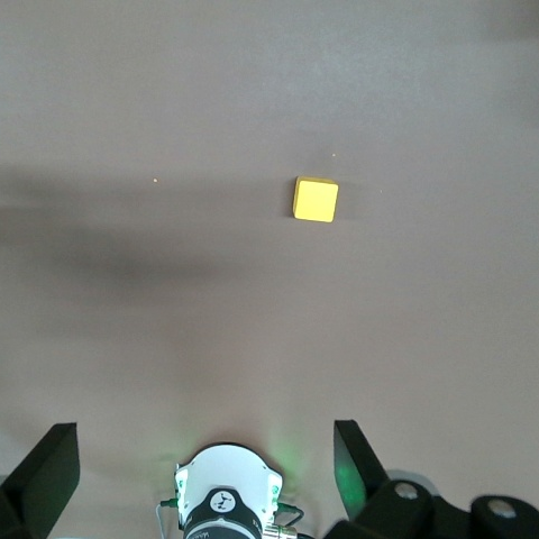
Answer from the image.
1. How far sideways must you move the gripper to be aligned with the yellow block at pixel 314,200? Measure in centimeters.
11.7 cm to the right.
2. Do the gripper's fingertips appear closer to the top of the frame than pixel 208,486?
Yes.
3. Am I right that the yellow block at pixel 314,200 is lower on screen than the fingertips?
No.
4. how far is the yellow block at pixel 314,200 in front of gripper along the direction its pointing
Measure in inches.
Estimated 16.1 in.
